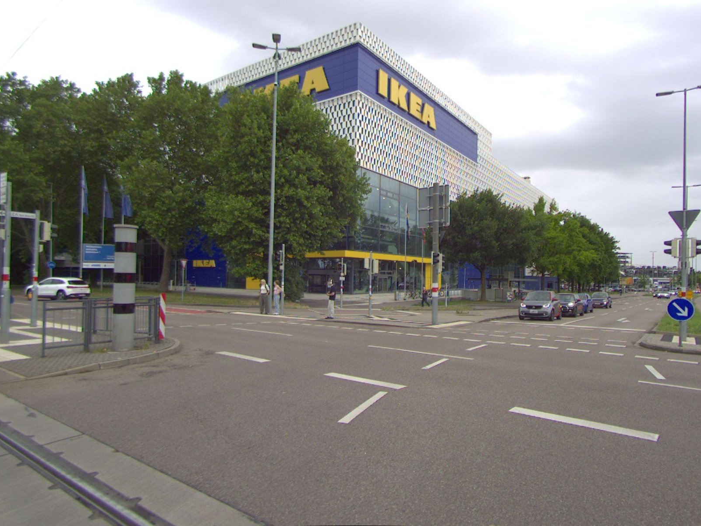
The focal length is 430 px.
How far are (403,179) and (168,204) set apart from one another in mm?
34487

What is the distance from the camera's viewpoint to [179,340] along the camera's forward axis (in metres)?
9.93

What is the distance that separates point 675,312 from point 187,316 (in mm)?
16809

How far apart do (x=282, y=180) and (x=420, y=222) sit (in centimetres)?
1365

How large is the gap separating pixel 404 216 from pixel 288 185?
64.0ft

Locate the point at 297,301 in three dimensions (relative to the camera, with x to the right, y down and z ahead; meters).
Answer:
(-3.98, 2.79, 32.52)

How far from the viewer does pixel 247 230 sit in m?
32.2

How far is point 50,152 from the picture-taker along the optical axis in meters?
38.4

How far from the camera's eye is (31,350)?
8.57 meters

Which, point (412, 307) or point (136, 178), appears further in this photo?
point (136, 178)

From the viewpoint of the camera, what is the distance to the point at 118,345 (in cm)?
875

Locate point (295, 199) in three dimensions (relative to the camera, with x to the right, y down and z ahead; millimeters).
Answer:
(-4022, -4439, 31544)

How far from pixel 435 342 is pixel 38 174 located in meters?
39.1

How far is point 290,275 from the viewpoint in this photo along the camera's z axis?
33504mm

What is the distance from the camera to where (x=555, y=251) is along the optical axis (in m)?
70.6

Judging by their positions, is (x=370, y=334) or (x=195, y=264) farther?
(x=195, y=264)

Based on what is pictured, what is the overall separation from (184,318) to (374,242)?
63.5 m

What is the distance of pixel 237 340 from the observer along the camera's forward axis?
10.8m

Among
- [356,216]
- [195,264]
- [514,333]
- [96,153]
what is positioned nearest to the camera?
[514,333]

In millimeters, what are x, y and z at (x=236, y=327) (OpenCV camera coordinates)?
(-3638, 1986, 13795)

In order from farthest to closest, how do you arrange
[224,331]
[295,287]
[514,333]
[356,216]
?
[356,216] > [295,287] > [514,333] > [224,331]

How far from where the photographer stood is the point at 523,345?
11.0 m
